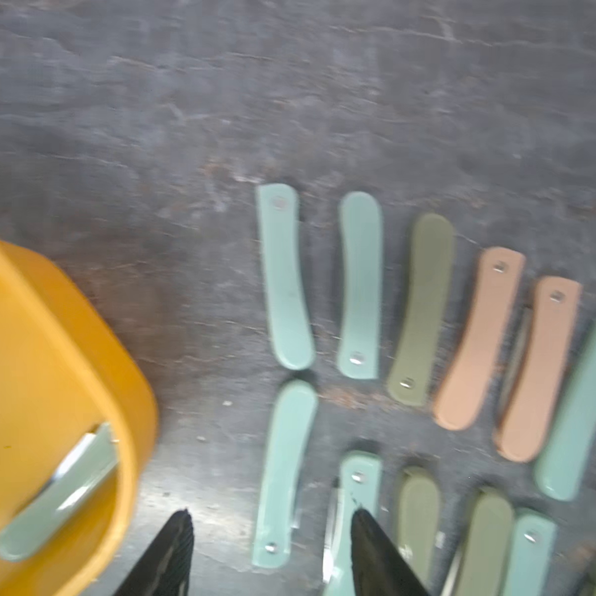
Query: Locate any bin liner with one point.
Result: not in this picture
